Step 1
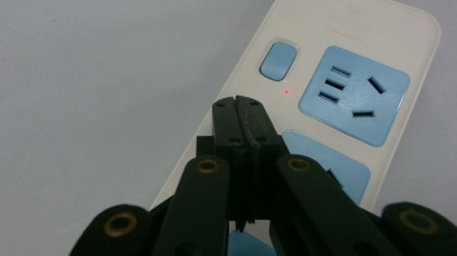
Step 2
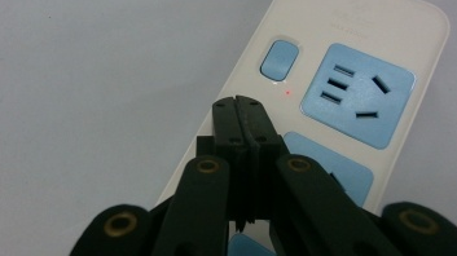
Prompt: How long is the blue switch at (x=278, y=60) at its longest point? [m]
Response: 0.018m

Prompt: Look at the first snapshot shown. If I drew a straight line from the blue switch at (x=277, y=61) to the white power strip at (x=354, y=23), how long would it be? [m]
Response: 0.038m

